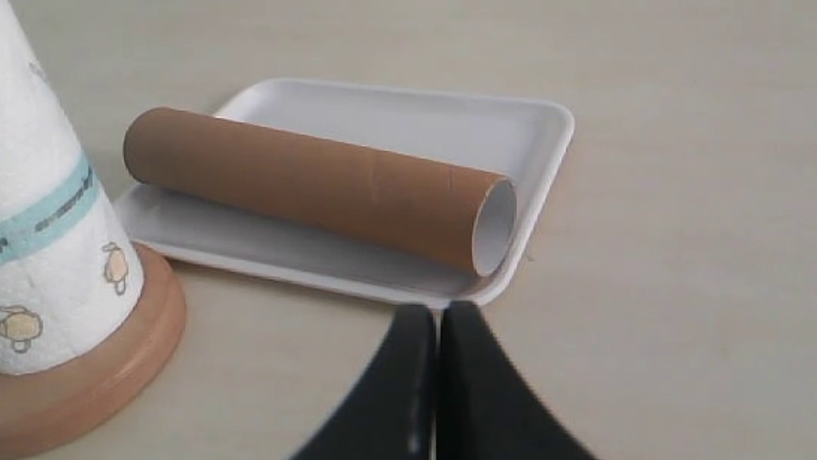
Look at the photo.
1. If this photo were printed on clear film and viewed from the front, would the brown cardboard tube be on the left or right of the paper towel roll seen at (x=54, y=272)?
right
2. A guess about which side of the brown cardboard tube the paper towel roll is on turned out incorrect. Which side was guessed, right or left?
right
